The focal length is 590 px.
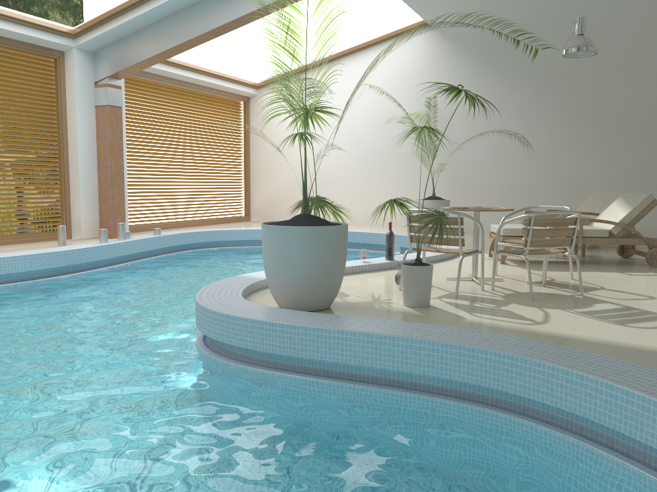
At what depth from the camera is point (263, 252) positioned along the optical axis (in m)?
4.35

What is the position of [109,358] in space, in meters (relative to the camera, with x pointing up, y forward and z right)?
(-0.77, 4.02, -1.50)

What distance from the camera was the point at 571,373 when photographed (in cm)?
276

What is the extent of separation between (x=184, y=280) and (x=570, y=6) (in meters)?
8.83

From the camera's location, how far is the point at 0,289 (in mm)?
6528

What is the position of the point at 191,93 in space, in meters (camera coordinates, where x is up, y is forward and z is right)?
(3.28, 12.59, -2.93)

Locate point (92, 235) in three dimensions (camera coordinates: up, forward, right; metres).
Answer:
(0.18, 9.77, -3.94)

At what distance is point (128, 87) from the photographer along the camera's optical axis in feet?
36.0

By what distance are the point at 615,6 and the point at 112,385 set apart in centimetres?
1098

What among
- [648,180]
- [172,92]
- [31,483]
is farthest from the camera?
[172,92]

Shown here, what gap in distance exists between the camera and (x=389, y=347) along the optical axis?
3.39 meters

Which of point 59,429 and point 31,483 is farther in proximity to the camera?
point 59,429

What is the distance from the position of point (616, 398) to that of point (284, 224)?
8.35 feet

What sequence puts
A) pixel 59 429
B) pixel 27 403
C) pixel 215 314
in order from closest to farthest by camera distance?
pixel 59 429 → pixel 27 403 → pixel 215 314

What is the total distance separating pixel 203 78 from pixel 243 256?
15.3 feet

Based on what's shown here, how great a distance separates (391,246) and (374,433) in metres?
3.95

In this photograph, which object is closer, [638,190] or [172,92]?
[638,190]

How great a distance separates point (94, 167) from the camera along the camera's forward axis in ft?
32.0

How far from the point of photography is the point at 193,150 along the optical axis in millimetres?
12782

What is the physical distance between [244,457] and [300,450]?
25 cm

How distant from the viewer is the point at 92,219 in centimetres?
975

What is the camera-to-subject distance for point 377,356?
3426 mm

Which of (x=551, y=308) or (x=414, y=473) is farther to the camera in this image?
(x=551, y=308)
